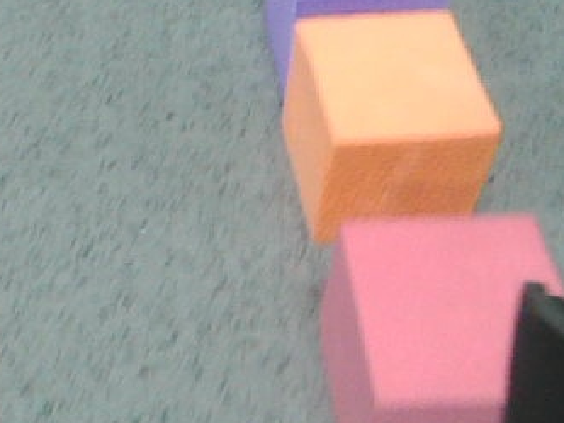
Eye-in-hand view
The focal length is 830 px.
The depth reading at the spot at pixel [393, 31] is 30.3 centimetres.
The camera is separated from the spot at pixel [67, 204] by 31.6 centimetres.
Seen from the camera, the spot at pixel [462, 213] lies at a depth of 30.5 centimetres.
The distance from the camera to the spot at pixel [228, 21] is 38.9 centimetres.
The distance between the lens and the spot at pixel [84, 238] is 30.7 centimetres.
